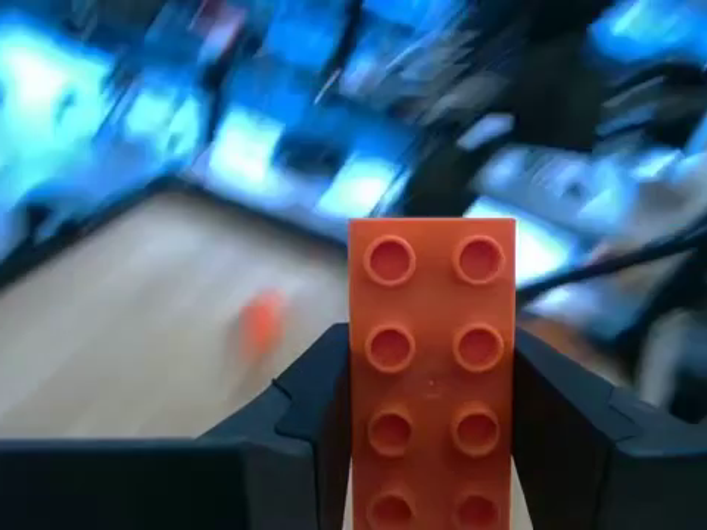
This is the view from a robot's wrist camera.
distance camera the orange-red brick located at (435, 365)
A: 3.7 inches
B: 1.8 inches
A
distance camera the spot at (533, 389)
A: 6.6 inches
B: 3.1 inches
B
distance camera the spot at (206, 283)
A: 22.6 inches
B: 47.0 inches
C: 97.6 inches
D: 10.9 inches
A
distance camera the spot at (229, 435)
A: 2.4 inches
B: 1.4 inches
A
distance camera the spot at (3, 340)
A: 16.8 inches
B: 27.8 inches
A
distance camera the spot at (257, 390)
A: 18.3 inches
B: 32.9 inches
A
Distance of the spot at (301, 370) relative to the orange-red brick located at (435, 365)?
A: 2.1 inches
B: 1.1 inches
B
